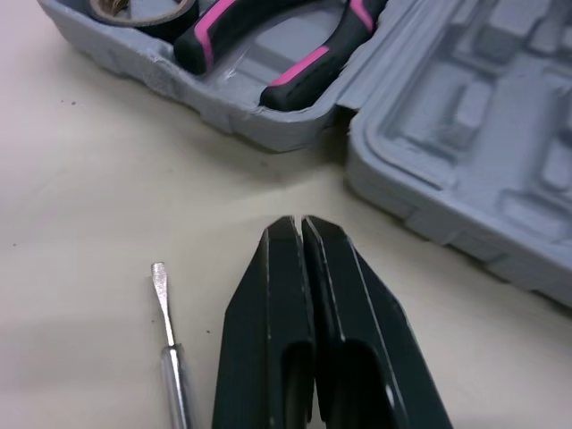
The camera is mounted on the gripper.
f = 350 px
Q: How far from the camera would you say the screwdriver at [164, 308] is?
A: about 10.5 cm
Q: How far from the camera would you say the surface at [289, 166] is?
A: about 12.6 cm
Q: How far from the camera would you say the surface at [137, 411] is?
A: about 9.2 cm
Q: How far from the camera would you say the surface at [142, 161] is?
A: about 13.0 cm
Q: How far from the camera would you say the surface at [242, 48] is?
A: about 13.6 cm
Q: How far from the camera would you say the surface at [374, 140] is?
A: about 10.1 cm
